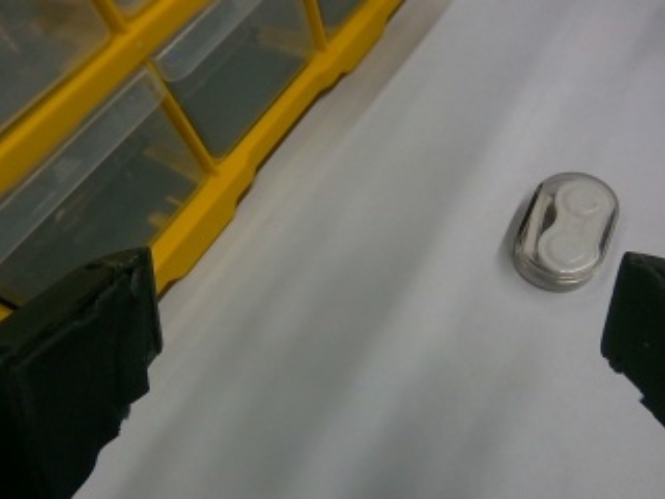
1. Is pixel (663, 385) more in the foreground than the case at pixel (566, 229)?
yes
2. Say the depth of pixel (443, 204). (Unit: centimetres) No need to be exact.
26 centimetres
3. Say how far pixel (200, 383) is from the case at pixel (566, 229). (Unit: centimetres) No need to be exact.
20 centimetres
4. Give me the range from the camera to pixel (38, 42). (Unit: centimetres) No need to be exact.
17 centimetres
5. what's the real distance pixel (663, 385) to pixel (443, 204)
(Unit: centimetres) No need to be exact.
19 centimetres
6. Say which is more distant from the camera: pixel (200, 383) or pixel (57, 50).
pixel (200, 383)
7. i need the depth for pixel (92, 398)
(Unit: centimetres) No need to be exact.
7 centimetres
